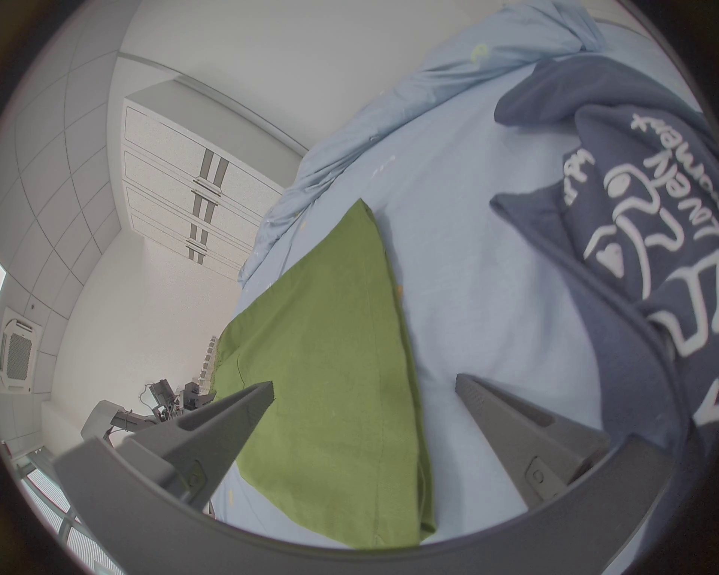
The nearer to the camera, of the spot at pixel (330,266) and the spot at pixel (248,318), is the spot at pixel (330,266).
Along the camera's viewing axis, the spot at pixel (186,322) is 2.152 meters out.
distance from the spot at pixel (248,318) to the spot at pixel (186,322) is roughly 2.887 meters
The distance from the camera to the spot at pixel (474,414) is 0.064 meters.
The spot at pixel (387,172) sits 0.248 meters from the camera.
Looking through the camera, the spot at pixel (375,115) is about 0.302 meters away.
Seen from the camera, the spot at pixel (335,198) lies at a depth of 0.386 meters.
